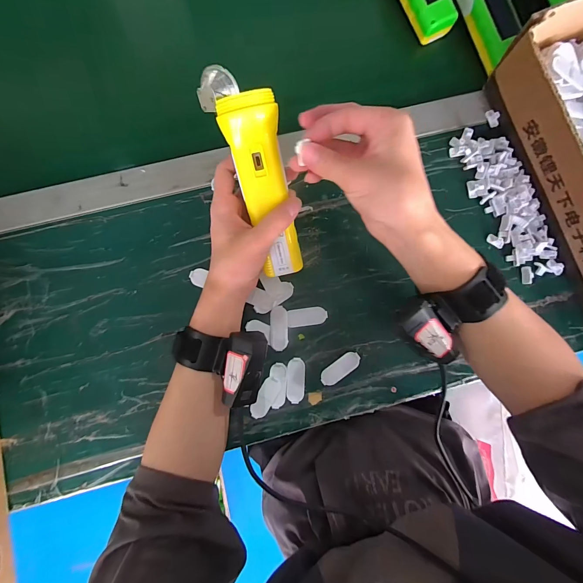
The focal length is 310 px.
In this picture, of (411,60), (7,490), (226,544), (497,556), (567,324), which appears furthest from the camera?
(411,60)

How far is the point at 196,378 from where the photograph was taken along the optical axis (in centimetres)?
29.6

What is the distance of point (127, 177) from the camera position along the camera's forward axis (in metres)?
0.354

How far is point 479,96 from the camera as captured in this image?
14.95 inches

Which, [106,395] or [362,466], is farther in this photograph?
[362,466]

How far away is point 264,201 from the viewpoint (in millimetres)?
285

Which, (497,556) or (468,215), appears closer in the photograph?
(497,556)

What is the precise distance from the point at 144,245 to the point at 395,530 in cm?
40.8

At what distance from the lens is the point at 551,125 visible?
12.26 inches

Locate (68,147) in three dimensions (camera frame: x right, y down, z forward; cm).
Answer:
(-38.1, -24.6, 52.5)

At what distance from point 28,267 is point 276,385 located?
304 millimetres

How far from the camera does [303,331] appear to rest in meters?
0.356

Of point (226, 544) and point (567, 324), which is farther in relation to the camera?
point (567, 324)

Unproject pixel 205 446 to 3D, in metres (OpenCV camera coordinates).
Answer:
(-0.084, 0.151, 0.300)

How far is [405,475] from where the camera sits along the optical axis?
40.7 centimetres

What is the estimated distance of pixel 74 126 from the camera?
0.520m

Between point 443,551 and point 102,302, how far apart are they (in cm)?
42.3

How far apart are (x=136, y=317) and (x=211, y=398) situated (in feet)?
0.433

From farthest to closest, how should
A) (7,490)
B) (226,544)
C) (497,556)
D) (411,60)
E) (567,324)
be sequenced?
(411,60) > (567,324) > (7,490) > (226,544) > (497,556)

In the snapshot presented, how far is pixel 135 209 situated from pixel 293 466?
0.405m

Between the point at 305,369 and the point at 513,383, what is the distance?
20.0 cm

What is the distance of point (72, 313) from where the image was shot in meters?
0.343

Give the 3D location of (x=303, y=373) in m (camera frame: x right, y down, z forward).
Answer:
(0.014, 0.094, 0.352)
